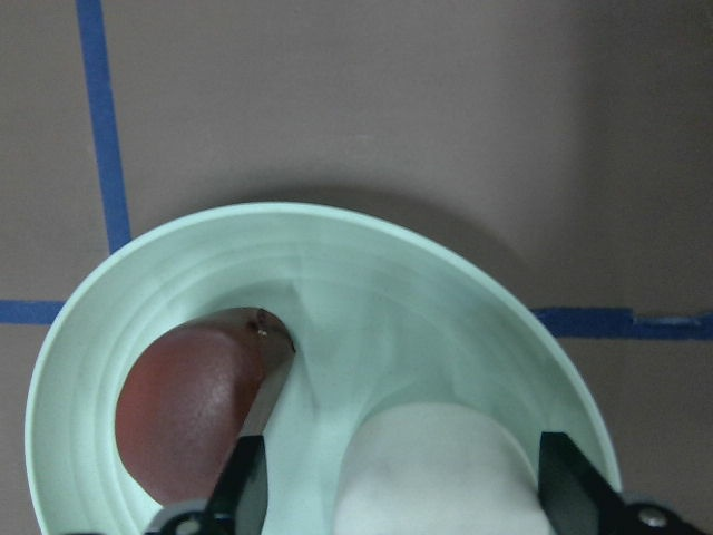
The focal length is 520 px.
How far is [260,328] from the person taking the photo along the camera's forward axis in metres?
0.160

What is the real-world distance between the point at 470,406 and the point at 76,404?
0.140m

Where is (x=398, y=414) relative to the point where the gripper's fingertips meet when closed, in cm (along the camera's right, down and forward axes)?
(0.0, -1.2, 0.3)

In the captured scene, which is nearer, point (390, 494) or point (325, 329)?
point (390, 494)

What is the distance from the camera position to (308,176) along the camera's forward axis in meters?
0.172

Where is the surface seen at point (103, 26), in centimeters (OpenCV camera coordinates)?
(-8.8, -8.3, 17.7)

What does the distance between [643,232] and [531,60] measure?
61mm

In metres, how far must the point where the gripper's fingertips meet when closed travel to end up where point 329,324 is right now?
0.047

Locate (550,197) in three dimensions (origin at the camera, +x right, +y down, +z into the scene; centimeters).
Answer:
(5.8, -2.2, 15.7)

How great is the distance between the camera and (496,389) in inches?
6.36

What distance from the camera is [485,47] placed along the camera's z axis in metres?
0.153

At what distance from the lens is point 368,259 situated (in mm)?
158

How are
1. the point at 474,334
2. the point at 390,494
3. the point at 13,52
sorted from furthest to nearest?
the point at 13,52 → the point at 474,334 → the point at 390,494

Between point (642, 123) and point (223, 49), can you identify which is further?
point (223, 49)

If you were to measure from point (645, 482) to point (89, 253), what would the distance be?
0.688 ft

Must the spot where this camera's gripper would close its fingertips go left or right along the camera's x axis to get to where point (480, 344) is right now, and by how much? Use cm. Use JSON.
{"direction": "right", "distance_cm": 2.5}

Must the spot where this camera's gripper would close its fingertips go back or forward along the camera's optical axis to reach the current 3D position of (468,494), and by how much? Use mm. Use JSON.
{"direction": "back", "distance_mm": 29}

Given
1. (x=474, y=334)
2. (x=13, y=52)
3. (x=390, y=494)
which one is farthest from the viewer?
(x=13, y=52)

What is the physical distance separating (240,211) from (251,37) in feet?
0.198

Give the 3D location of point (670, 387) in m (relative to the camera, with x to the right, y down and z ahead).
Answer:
(0.096, 0.037, 0.160)

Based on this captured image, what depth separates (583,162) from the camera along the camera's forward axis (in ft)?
0.504

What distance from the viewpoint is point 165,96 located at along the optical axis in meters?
0.177

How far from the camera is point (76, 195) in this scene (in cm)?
19.1

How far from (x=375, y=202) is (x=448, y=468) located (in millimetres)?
83

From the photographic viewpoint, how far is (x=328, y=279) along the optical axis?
16.8 cm

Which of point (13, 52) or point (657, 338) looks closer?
point (657, 338)
